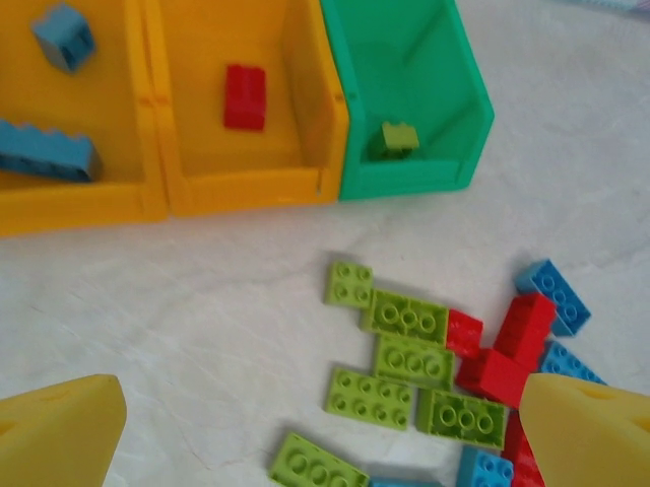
What is the separation between the fingertips and the green bin at pixel column 405, row 179?
Answer:
24.5 centimetres.
Is the fingertip distance to the orange bin at pixel column 81, row 204 shorter than 30 centimetres?
Answer:
Yes.
